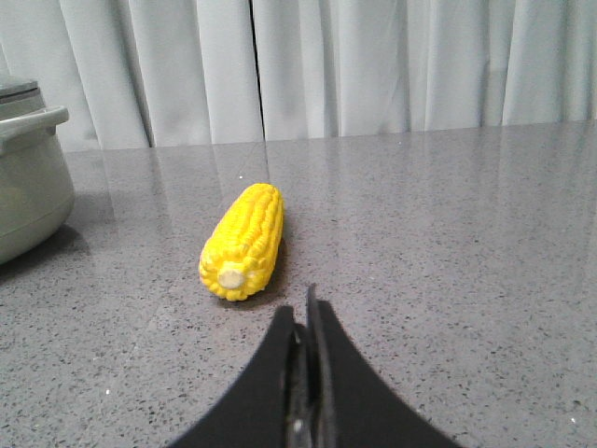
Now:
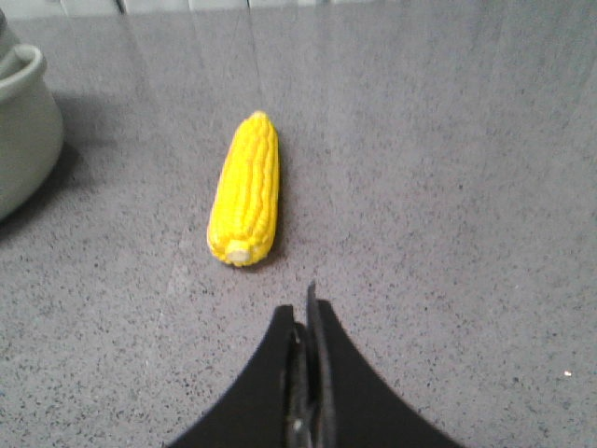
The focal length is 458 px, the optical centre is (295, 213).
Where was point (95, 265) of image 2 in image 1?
[73, 308]
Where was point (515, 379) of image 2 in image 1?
[575, 402]
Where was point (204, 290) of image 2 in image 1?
[190, 326]
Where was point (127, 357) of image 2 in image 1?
[85, 386]
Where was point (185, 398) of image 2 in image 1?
[146, 426]
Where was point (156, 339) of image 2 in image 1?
[124, 369]
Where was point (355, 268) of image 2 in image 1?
[365, 304]
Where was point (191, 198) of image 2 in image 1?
[189, 255]
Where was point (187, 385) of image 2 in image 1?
[151, 414]
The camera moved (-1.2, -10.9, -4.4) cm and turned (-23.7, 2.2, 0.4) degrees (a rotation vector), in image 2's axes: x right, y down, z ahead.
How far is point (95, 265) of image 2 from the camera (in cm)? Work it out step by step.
Same point in image 1: (73, 308)
Lens distortion: small
With the camera's turn undone = (73, 308) rotated by (23.7, -2.2, -0.4) degrees = (51, 117)
Shift in y = 117 - 265 = -148 px
Pixels from centre = 117 - 213 = -96 px
Depth = (focal length * move down - pixels from centre * move ahead) / shift = (458 * (-10.9) - (-96) * (-4.4)) / (-148) = (-4992.2 - 422.4) / (-148) = -5414.6 / (-148) = 36.6 cm
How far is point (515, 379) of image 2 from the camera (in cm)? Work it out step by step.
Same point in image 1: (575, 402)
Lens distortion: small
With the camera's turn undone = (575, 402) rotated by (23.7, -2.2, -0.4) degrees = (532, 199)
Shift in y = 199 - 379 = -180 px
Pixels from centre = 199 - 213 = -14 px
Depth = (focal length * move down - pixels from centre * move ahead) / shift = (458 * (-10.9) - (-14) * (-4.4)) / (-180) = (-4992.2 - 61.6) / (-180) = -5053.8 / (-180) = 28.1 cm
